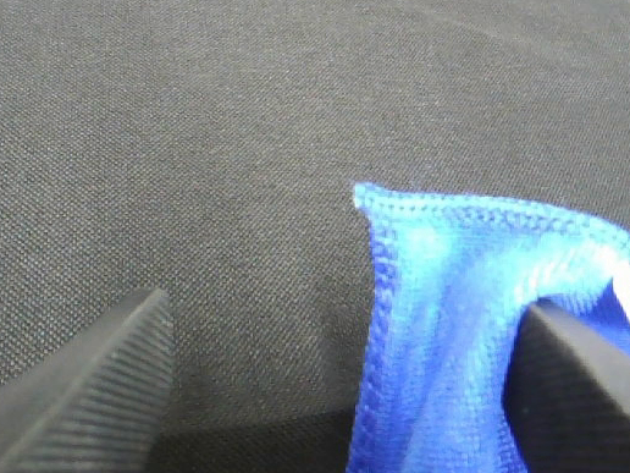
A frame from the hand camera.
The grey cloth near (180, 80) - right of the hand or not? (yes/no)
no
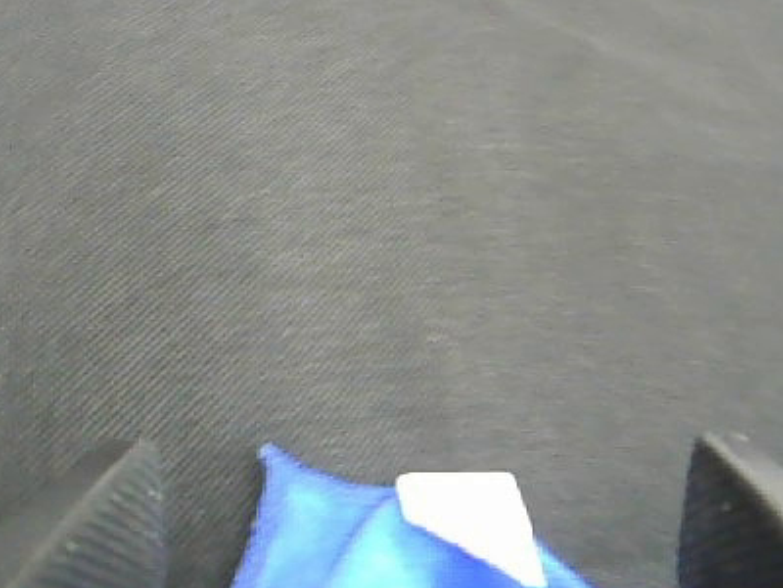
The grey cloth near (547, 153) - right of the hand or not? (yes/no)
yes
